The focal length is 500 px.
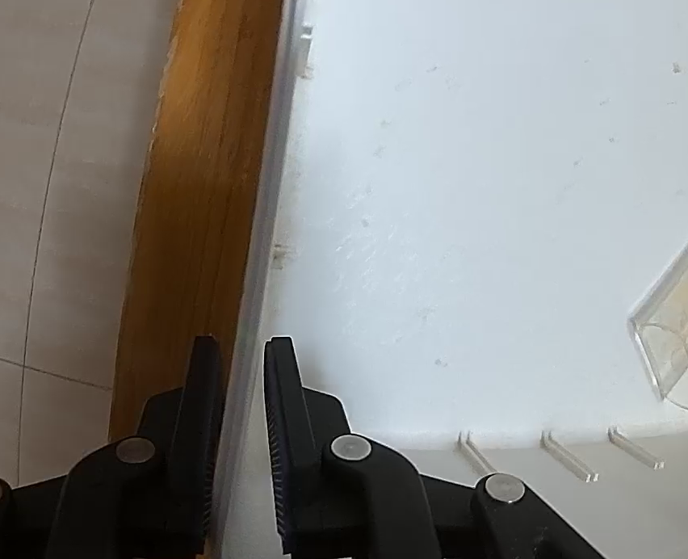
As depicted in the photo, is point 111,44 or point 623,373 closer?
point 623,373

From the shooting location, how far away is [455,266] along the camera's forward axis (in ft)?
0.536

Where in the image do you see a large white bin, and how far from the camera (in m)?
(480, 75), 0.160 m

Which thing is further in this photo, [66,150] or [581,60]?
[66,150]

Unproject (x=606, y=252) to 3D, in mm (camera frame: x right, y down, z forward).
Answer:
(104, -8, 176)

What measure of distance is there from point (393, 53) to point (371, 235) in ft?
0.201

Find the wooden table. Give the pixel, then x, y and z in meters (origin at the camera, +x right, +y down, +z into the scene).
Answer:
[212, 107], at (-0.040, -0.054, 0.145)

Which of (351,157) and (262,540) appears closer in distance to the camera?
(262,540)

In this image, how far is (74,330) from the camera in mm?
760

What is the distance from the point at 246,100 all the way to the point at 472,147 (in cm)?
7.7

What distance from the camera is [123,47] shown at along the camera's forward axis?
72.5 cm

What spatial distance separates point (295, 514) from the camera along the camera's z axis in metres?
0.071

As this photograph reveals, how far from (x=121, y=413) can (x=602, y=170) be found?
196 mm

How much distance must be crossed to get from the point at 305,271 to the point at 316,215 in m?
0.018

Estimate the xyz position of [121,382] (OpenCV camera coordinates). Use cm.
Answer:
(-7.1, 3.5, 14.7)

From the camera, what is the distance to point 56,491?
2.60 inches

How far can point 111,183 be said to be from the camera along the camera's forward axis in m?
0.748

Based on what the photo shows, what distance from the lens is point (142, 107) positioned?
0.744 metres

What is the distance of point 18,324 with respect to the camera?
739 millimetres
